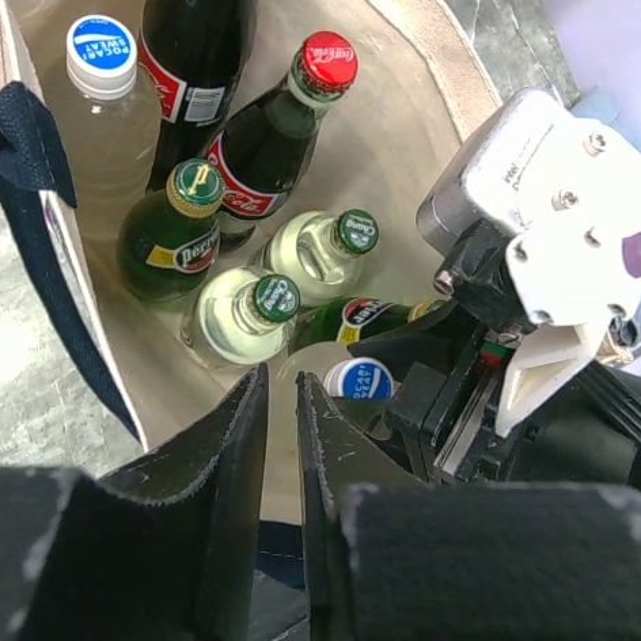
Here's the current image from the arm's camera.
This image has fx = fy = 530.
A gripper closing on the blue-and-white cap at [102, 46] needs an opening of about 2.9 centimeters.
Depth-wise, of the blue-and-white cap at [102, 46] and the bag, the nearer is the blue-and-white cap.
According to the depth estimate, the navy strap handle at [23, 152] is 17.1 centimeters from the camera.
